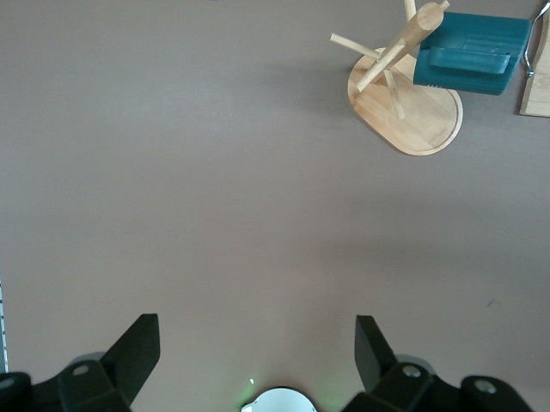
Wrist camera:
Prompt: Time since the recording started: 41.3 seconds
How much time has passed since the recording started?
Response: 41.3 seconds

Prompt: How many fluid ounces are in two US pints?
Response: Two US pints are 32 US fluid ounces.

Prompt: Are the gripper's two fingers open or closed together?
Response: The gripper is open, with a wide gap between its two fingers.

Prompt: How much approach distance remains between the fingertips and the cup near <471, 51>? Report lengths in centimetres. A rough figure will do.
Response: 19

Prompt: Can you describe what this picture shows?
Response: A black two-fingered gripper is over a plain grey surface, with a teal cup by a wooden peg stand at the top right and a rounded white object at the bottom edge.

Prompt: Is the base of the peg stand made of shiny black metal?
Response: No, the base of the stand is pale wood.

